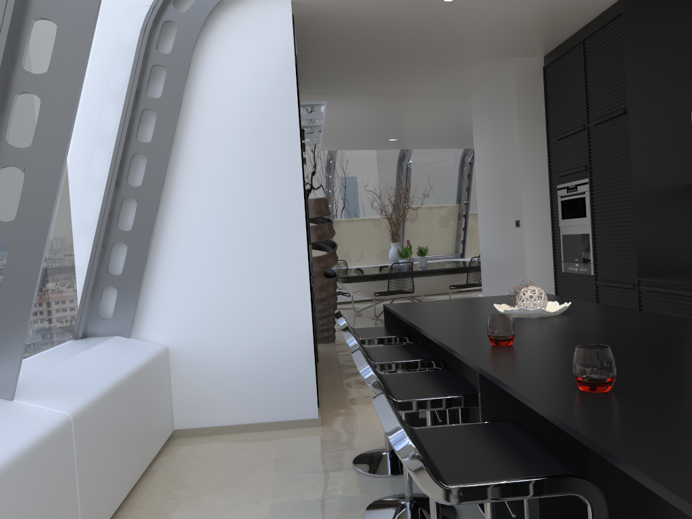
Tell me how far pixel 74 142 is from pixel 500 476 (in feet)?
9.21

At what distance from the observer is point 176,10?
391cm

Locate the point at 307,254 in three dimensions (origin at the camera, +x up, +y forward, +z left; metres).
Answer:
(0.03, 4.09, 0.27)

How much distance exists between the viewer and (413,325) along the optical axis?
274 centimetres

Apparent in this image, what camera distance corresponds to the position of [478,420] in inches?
116

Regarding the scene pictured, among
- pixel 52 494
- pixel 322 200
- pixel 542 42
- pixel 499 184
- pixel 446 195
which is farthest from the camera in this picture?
pixel 446 195

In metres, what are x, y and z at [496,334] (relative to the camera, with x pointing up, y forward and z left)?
(-0.26, 2.06, -0.52)

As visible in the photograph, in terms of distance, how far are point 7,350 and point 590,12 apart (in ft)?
14.9

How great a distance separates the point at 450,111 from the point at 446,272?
2.50 m

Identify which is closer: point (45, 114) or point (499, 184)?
point (45, 114)

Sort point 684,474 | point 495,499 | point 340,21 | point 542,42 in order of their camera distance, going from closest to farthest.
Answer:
point 684,474, point 495,499, point 340,21, point 542,42

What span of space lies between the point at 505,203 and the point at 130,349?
4.08 meters

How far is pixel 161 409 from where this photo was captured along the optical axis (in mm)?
3766

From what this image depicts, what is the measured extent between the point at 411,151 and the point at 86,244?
29.9ft

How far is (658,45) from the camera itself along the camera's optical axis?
14.3 feet

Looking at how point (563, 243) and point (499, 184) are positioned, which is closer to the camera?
point (563, 243)

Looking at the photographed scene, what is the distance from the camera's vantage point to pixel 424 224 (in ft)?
42.6

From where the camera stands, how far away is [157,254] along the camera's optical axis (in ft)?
13.2

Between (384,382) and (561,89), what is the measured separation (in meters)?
4.26

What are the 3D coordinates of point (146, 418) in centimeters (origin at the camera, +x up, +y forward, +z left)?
(-91, 343, 114)

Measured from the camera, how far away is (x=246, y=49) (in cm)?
403

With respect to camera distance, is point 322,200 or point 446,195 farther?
point 446,195

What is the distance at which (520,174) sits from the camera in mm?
5745
